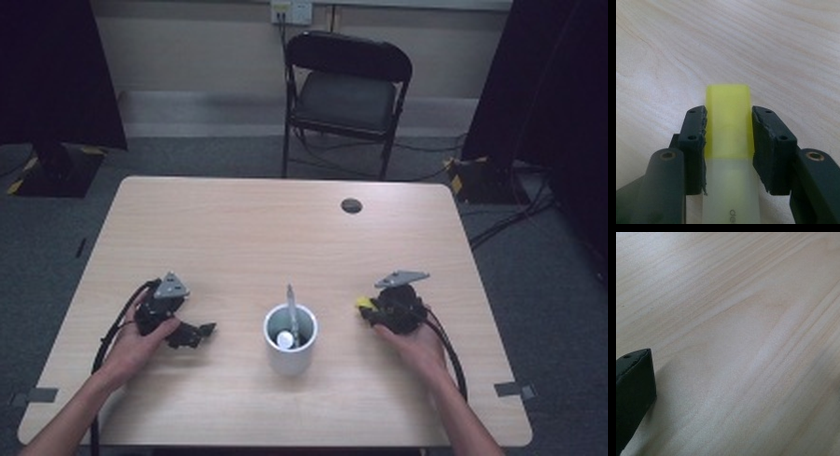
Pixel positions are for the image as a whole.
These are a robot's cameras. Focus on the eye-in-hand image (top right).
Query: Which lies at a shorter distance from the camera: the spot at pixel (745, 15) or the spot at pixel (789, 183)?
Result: The spot at pixel (789, 183) is nearer the lens.
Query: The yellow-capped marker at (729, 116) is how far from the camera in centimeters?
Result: I'd say 9.4 cm.
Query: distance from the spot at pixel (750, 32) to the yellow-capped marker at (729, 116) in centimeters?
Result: Roughly 8.2 cm in a straight line.
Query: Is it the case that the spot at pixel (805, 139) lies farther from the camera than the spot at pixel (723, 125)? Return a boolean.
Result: true
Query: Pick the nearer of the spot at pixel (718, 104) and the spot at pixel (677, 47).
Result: The spot at pixel (718, 104).
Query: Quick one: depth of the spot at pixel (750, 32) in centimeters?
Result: Maybe 14.8 cm.
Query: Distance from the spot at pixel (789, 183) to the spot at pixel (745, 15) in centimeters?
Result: The distance is about 12.8 cm.
